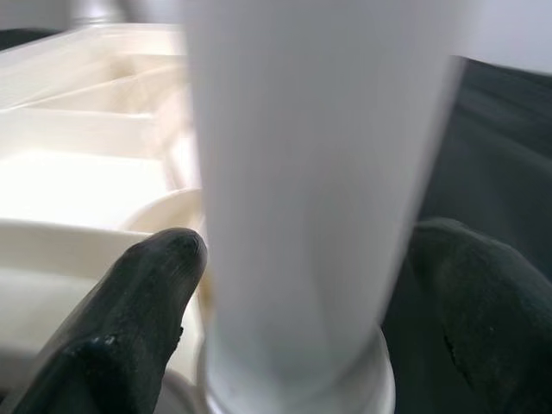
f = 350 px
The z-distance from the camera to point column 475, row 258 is 7 cm.
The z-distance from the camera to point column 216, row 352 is 9 cm.
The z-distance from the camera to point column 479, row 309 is 7 cm.
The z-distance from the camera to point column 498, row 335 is 6 cm.
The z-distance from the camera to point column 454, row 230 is 8 cm.
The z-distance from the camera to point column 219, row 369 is 9 cm.
